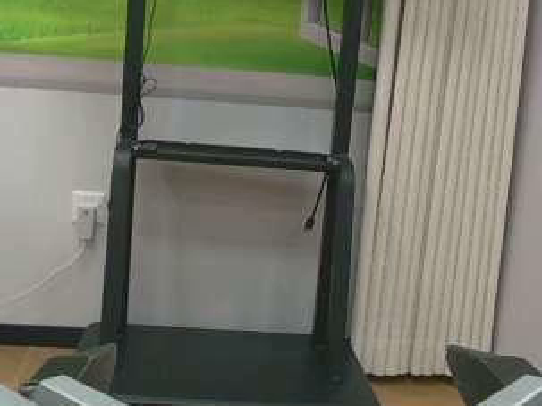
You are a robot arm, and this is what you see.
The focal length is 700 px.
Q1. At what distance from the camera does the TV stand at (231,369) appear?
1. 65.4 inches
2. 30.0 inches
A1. 1. 65.4 inches

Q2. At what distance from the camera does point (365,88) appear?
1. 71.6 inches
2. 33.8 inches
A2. 1. 71.6 inches

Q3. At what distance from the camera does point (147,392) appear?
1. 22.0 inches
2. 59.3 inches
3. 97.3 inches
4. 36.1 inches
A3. 2. 59.3 inches

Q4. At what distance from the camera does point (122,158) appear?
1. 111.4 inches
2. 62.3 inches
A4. 2. 62.3 inches

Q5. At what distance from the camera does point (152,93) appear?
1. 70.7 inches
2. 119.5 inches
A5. 1. 70.7 inches

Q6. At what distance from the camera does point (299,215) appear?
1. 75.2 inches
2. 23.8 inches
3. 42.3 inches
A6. 1. 75.2 inches

